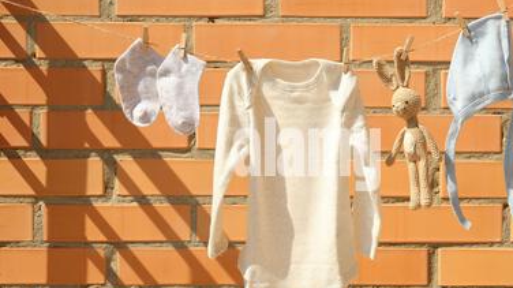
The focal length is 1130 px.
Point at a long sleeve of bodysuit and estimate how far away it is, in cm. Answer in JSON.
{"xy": [228, 153], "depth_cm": 172.4}
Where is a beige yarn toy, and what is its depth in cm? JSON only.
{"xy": [412, 128], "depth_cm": 168.6}
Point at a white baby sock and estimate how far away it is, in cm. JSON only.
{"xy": [138, 83], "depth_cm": 171.7}
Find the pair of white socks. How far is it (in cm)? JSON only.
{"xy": [160, 86], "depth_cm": 170.1}
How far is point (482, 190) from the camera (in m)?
1.946
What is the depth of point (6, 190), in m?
1.946
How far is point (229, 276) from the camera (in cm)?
196.0
